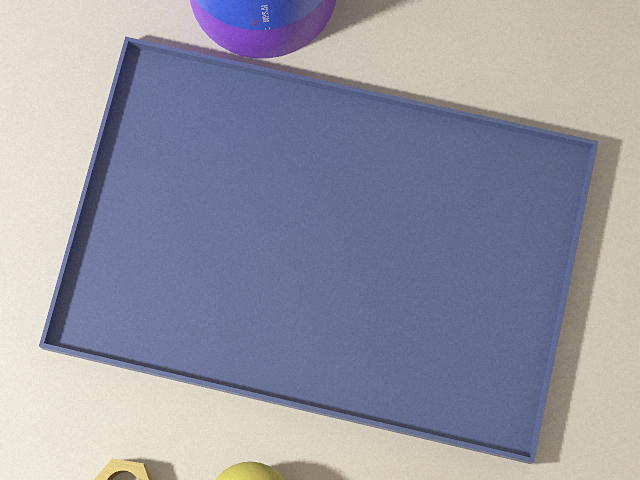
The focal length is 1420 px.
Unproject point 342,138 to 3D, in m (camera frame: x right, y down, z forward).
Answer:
(0.011, -0.050, 0.708)

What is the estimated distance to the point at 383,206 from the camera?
700 mm

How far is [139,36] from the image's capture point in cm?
72.3

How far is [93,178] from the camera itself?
0.704 m

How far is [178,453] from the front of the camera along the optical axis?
26.68 inches

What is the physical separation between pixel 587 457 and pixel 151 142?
261 mm

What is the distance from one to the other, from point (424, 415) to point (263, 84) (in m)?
0.183

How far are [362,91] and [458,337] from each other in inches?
5.12

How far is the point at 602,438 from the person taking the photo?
0.678 m

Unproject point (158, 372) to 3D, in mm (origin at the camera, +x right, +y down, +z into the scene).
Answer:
(-77, 63, 675)

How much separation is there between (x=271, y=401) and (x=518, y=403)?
0.118 meters

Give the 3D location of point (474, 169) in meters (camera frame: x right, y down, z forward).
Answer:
(0.076, -0.035, 0.704)

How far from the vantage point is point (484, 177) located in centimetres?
70.3

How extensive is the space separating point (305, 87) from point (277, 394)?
15.4 centimetres

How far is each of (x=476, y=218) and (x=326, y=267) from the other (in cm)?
7.7

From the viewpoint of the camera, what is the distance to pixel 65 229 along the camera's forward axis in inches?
27.63

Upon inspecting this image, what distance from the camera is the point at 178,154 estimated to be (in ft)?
2.318

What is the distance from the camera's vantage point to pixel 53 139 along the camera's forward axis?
71.2 centimetres
